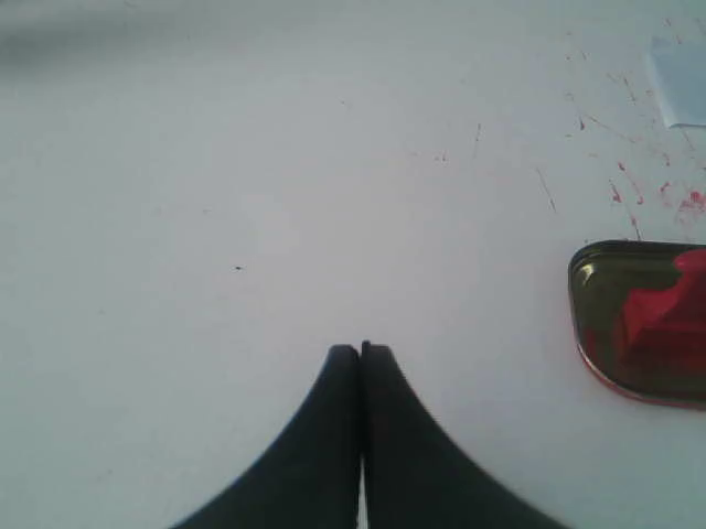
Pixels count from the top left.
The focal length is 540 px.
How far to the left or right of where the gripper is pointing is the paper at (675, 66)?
Right by 22.4 cm
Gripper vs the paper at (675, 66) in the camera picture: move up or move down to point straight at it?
Up
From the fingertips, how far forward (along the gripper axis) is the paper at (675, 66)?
Approx. 29.9 cm
